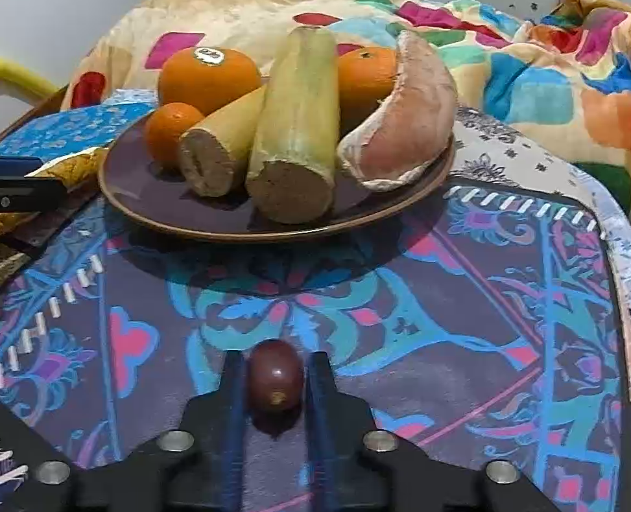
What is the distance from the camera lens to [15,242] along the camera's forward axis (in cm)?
18.4

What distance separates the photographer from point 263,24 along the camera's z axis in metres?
0.517

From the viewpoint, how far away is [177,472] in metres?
0.066

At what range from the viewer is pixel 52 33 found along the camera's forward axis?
1.065 metres

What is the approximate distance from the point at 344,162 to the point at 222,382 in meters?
0.092

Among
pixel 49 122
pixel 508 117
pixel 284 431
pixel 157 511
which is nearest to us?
pixel 157 511

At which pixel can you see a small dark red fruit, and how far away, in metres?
(274, 375), 0.109 metres

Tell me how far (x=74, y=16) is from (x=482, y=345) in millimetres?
1692

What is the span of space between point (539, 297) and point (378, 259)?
7.0 centimetres

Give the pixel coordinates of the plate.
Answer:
(167, 221)

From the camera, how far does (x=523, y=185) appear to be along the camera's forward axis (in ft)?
0.647

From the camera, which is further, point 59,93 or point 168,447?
point 59,93

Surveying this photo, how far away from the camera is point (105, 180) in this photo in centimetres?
17.8

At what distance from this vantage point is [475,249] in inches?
6.52

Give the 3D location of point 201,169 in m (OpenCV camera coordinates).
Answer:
(-0.052, -0.041, 0.179)

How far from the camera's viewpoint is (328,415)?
89mm

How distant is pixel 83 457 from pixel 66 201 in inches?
6.51

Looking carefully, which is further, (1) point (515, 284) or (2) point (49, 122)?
(2) point (49, 122)

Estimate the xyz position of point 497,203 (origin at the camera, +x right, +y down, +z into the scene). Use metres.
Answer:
(0.092, -0.026, 0.187)
